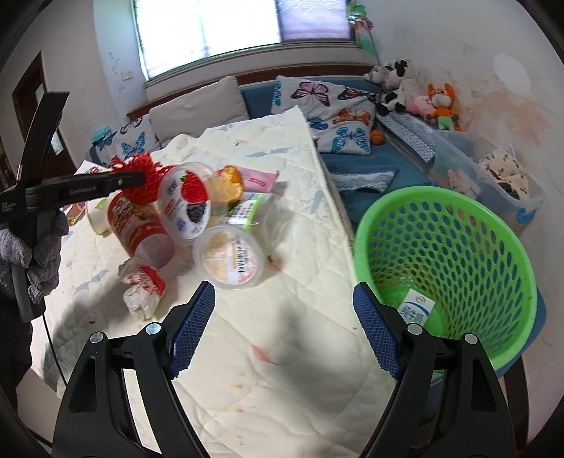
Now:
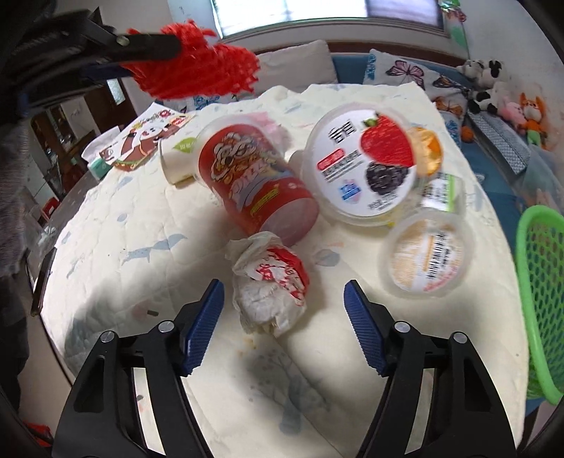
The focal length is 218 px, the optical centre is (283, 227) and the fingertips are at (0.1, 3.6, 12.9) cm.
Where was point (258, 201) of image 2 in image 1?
[132, 240]
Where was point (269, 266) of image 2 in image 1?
[133, 275]
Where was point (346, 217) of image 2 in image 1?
[183, 241]
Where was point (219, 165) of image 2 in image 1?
[115, 220]
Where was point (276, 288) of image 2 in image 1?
[138, 287]
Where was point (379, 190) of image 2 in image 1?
[194, 220]
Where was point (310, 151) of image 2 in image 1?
[160, 203]
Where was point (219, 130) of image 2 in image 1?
[115, 196]
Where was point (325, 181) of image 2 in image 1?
[169, 220]
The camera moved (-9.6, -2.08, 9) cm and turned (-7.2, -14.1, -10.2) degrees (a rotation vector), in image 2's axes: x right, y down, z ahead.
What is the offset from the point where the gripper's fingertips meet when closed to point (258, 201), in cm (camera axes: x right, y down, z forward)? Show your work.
Same point in image 1: (132, 240)
Lens distortion: too large to triangulate
Depth ≈ 14.1 cm
Right of the camera = (x − centre x) × depth / focal length = (258 − 283) × 14.1 / 218 = -1.6 cm
Down from the camera = (y − centre y) × depth / focal length = (201 − 227) × 14.1 / 218 = -1.7 cm
Offset = (right, down, depth) − fingertips = (-1.6, -1.7, 14.1) − (0.1, 3.6, 12.9) = (-1.7, -5.3, 1.2) cm
Between the fingers? no
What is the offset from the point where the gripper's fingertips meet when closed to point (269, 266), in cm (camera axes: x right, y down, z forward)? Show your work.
Same point in image 1: (133, 275)
Lens distortion: too large to triangulate
Depth ≈ 11.7 cm
Right of the camera = (x − centre x) × depth / focal length = (269 − 283) × 11.7 / 218 = -0.8 cm
Down from the camera = (y − centre y) × depth / focal length = (266 − 227) × 11.7 / 218 = 2.1 cm
Offset = (right, down, depth) − fingertips = (-0.8, 2.1, 11.7) − (0.1, 3.6, 12.9) = (-0.9, -1.5, -1.2) cm
Between the fingers? maybe
